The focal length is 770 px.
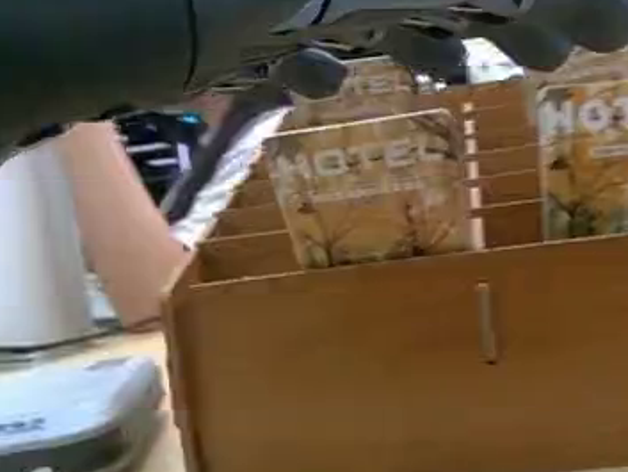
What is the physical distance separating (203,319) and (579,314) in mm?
117

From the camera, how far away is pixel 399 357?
0.768ft

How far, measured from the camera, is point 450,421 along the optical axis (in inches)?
9.15

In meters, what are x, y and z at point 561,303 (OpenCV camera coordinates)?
(0.074, 0.020, 0.221)

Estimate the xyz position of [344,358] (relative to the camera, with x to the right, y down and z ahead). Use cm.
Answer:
(1.0, 3.8, 23.8)

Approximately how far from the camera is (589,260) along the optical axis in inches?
8.58

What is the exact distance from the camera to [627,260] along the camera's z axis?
0.215 m

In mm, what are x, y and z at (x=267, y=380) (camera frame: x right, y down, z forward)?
(-14, 45, 245)

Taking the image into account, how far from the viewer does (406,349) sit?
23.3 cm

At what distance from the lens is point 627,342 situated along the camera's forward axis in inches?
8.54

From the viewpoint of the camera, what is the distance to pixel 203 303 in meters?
0.248

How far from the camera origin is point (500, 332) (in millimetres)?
226

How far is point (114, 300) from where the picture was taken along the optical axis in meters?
0.767

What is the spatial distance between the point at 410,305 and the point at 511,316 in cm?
3.1
